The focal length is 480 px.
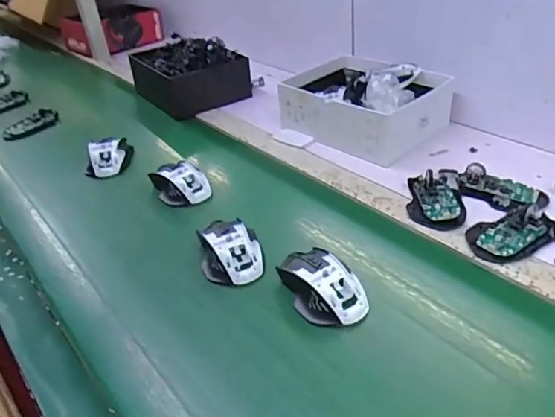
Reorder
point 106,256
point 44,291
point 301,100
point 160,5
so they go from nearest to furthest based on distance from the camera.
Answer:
point 44,291
point 106,256
point 301,100
point 160,5

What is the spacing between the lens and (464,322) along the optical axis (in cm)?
48.7

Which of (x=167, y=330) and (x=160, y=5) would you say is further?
(x=160, y=5)

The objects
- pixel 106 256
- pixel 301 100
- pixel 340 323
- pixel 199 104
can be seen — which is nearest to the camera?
pixel 340 323

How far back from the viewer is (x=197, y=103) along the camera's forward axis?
3.141 ft

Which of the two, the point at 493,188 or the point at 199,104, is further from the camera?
the point at 199,104

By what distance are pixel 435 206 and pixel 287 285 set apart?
0.775 ft

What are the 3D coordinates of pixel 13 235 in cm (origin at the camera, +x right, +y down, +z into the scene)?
(-37.3, 3.8, 68.5)

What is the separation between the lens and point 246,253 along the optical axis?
579 mm

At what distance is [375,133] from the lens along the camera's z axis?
0.746m

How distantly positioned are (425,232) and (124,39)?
1.136 meters

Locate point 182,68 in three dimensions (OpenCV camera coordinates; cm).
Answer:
(-18.6, -27.6, 95.2)

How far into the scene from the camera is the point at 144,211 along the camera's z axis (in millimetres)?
719

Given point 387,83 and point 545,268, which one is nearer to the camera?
point 545,268

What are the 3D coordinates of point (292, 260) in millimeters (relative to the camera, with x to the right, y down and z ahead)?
(17, 61, 559)

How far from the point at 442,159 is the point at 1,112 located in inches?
36.99

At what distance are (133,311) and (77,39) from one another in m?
1.133

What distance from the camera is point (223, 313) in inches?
20.93

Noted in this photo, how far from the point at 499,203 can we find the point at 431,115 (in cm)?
21.6

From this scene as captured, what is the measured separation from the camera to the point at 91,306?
0.563 meters

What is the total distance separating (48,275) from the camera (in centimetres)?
61.4

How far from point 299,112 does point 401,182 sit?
0.233 m

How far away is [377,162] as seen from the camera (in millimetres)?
765
